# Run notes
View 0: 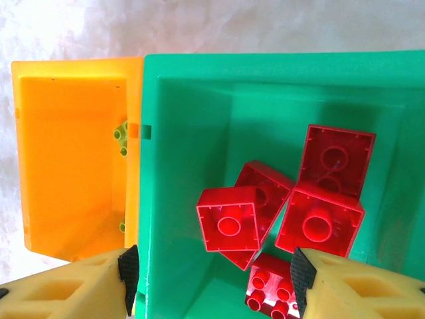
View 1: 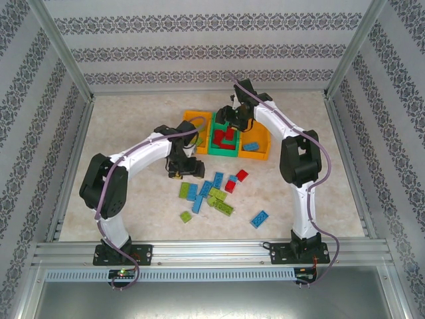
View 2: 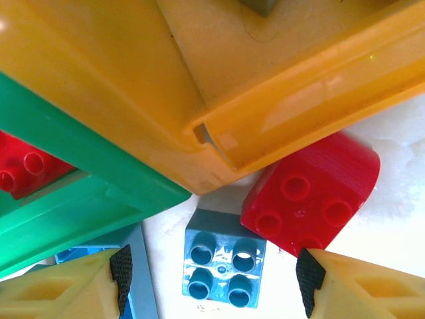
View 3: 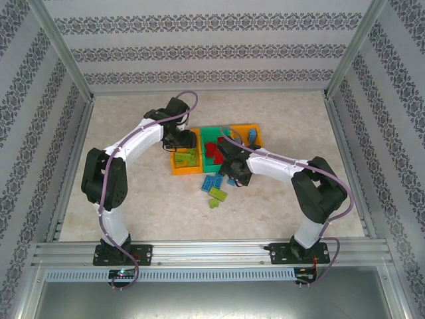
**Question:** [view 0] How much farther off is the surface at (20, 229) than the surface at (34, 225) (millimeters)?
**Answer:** 178 millimeters

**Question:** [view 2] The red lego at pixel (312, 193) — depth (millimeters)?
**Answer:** 91 millimeters

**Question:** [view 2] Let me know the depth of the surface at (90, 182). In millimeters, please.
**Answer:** 80 millimeters

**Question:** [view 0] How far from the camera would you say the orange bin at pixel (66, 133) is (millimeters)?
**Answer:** 206 millimeters

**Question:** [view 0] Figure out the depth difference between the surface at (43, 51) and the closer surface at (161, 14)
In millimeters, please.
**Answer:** 84 millimeters

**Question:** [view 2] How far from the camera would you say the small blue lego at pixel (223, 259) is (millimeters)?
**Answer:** 103 millimeters

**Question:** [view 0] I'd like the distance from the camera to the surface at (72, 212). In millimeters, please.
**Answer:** 225 millimeters

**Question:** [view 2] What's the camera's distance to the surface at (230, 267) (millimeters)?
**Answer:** 103 millimeters

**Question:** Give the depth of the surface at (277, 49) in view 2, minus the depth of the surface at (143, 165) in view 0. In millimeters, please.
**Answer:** -29 millimeters

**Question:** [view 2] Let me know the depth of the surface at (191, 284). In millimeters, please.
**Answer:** 105 millimeters

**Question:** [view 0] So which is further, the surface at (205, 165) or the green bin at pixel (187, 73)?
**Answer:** the surface at (205, 165)

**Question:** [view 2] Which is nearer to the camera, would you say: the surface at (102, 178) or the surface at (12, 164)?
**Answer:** the surface at (102, 178)

